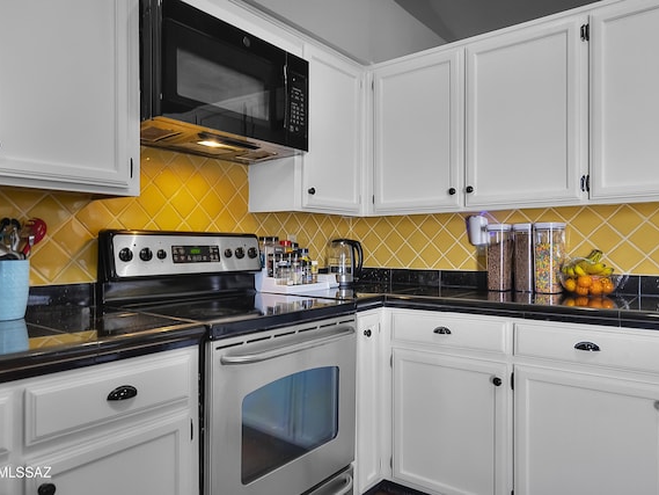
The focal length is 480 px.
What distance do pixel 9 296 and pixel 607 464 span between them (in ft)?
6.58

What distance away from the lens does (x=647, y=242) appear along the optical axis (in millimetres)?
2124

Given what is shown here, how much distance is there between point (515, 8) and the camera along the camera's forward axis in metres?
3.18

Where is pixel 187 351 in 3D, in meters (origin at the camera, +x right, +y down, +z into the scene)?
(-0.39, 0.29, 1.31)

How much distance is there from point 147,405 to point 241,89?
3.83 ft

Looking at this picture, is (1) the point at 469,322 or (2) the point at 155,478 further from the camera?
(1) the point at 469,322

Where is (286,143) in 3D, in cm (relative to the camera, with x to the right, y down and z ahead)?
(-18, -44, 200)

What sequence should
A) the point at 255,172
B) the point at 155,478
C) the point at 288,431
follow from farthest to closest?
the point at 255,172, the point at 288,431, the point at 155,478

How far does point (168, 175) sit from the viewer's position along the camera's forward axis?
1.99 meters

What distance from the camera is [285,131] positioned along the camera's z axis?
1.99 m

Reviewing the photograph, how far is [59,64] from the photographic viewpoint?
1.40m

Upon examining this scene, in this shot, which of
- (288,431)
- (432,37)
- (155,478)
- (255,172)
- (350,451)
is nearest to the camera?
(155,478)

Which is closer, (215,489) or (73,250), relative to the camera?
(215,489)

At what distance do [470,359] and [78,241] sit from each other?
157 cm

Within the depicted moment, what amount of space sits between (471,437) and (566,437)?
36cm

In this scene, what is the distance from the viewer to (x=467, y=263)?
258cm

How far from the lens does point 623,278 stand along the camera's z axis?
2173mm

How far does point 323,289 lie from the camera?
2.36 m

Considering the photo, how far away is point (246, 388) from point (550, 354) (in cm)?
111

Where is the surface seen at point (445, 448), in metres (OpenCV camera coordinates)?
(0.49, 0.84, 2.02)

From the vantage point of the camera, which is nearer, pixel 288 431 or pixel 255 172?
pixel 288 431

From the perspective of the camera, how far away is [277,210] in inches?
89.3

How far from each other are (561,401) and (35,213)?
1.96 metres
